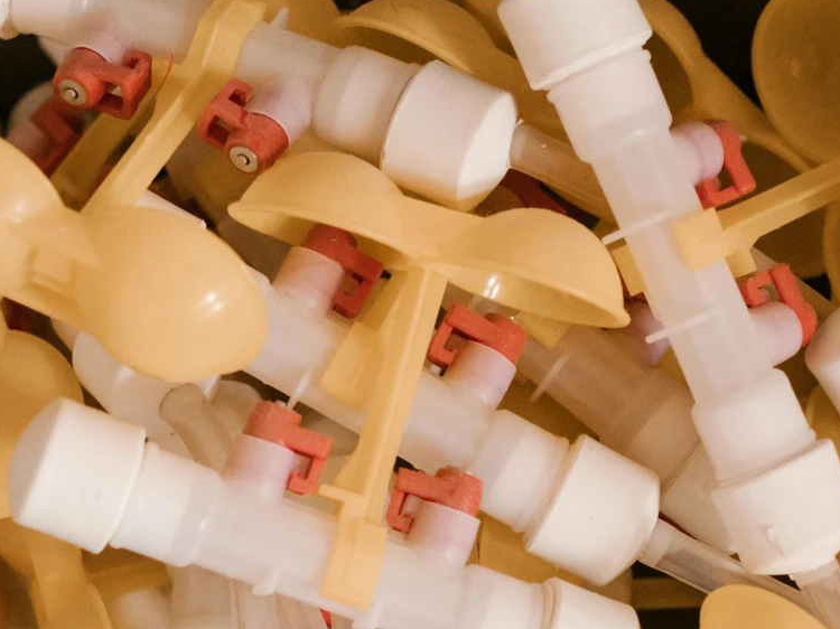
(1) The spot at pixel (87, 463): more than 1 m from the lens or not? Answer yes or no.
Solution: no
(2) the depth at the yellow plastic clip seen at (411, 311), in m? No need to be exact. Answer in a sentence.
Solution: I'd estimate 0.70 m.
(3) Find the distance between the white plastic connector seen at (690, 303) and the camera. Report lengths in m. No need to be exact. Answer in a sentence.
Solution: I'd estimate 0.71 m.
